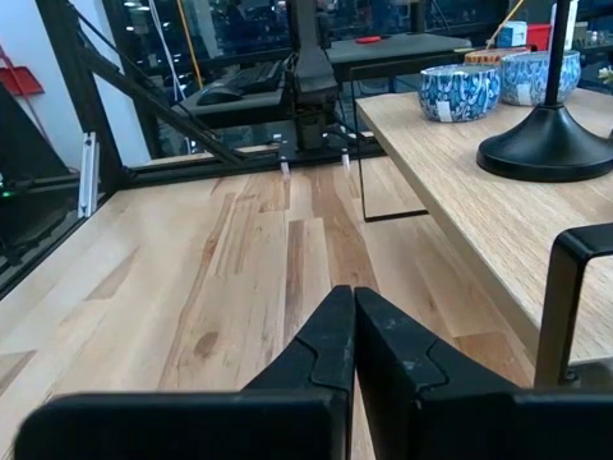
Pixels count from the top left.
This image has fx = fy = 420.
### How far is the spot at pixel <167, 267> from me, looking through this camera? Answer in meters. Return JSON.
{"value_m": 0.478}

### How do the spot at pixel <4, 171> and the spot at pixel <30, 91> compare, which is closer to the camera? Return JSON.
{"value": "spot at pixel <4, 171>"}

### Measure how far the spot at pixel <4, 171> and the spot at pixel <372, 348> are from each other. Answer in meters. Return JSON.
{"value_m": 0.945}

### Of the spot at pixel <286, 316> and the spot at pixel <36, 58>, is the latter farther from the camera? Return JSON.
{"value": true}

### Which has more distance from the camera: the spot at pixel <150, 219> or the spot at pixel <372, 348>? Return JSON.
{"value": "spot at pixel <150, 219>"}

